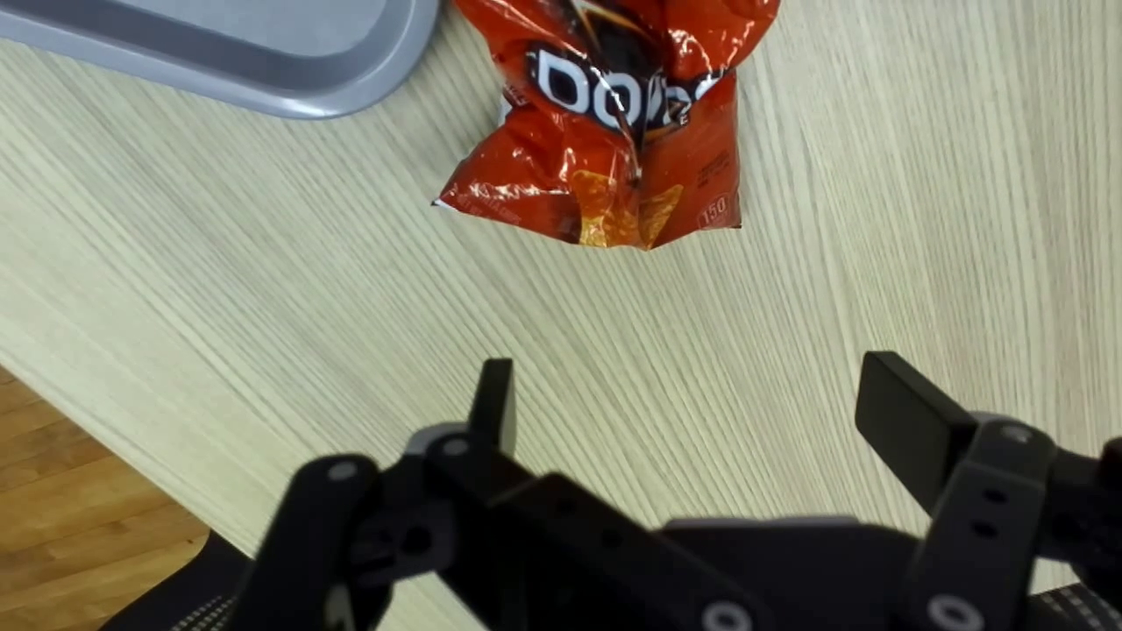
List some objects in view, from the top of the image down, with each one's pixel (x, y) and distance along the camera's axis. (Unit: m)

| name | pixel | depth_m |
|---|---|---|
| gray tray | [295, 59] | 0.251 |
| red Doritos chip bag | [619, 125] | 0.191 |

